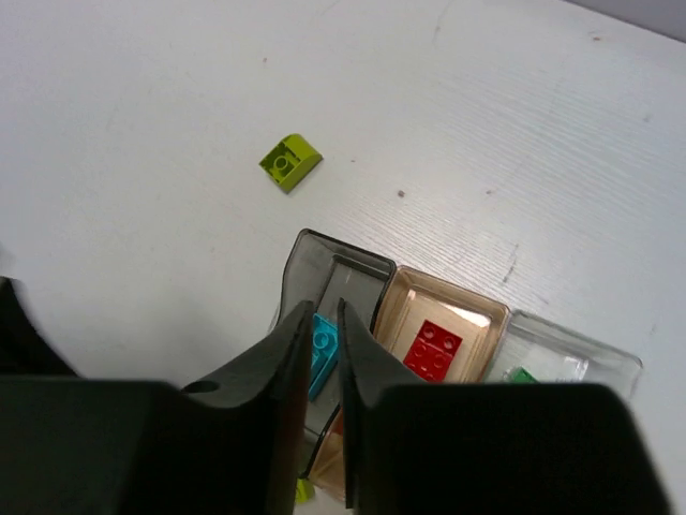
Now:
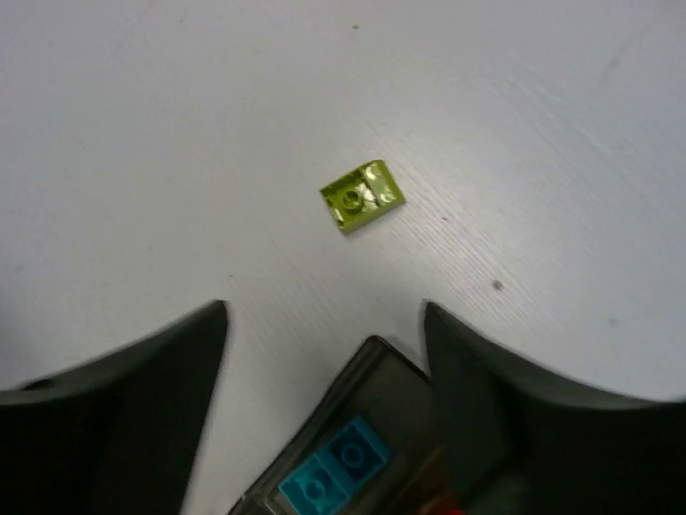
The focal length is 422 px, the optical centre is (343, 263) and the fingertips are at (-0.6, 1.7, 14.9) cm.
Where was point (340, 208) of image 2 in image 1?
[274, 171]
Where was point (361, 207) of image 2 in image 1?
[290, 167]
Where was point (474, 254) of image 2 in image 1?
[380, 178]
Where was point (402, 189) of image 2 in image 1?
[318, 149]
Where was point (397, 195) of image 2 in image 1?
[312, 153]
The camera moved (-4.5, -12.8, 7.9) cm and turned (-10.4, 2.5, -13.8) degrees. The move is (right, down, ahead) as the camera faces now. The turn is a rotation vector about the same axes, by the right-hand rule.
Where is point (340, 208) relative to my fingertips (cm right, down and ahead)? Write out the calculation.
Match in image 1: (274, 171)
Lens distortion: small
With the camera's turn undone = (274, 171) rotated by (10.4, -2.5, 13.8) degrees = (285, 69)
Disparity in y = 69 - 208 = -139 px
Pixels from centre = 69 - 263 = -194 px
Depth = (focal length × move down - pixels from centre × move ahead) / disparity = (422 × (-12.8) - (-194) × 7.9) / (-139) = (-5401.6 - (-1532.6)) / (-139) = -3869 / (-139) = 27.8 cm
Right of the camera = (x - centre x) × depth / focal length = (340 - 343) × 27.8 / 422 = -0.2 cm
Down from the camera = (y - centre y) × depth / focal length = (208 - 263) × 27.8 / 422 = -3.6 cm
Offset = (right, down, depth) - fingertips = (-0.2, -3.6, 27.8) - (-0.6, 1.7, 14.9) = (0.4, -5.3, 12.9) cm
Is that point where the fingertips would close? no
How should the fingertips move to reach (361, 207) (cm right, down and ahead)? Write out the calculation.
Match in image 1: (290, 167)
Lens distortion: small
With the camera's turn undone = (290, 167) rotated by (10.4, -2.5, 13.8) degrees = (303, 69)
Disparity in y = 69 - 207 = -138 px
Pixels from centre = 69 - 263 = -194 px
Depth = (focal length × move down - pixels from centre × move ahead) / disparity = (422 × (-12.8) - (-194) × 7.9) / (-138) = (-5401.6 - (-1532.6)) / (-138) = -3869 / (-138) = 28.0 cm
Right of the camera = (x - centre x) × depth / focal length = (361 - 343) × 28.0 / 422 = 1.2 cm
Down from the camera = (y - centre y) × depth / focal length = (207 - 263) × 28.0 / 422 = -3.7 cm
Offset = (right, down, depth) - fingertips = (1.2, -3.7, 28.0) - (-0.6, 1.7, 14.9) = (1.8, -5.4, 13.1) cm
Is that point where the fingertips would close? no
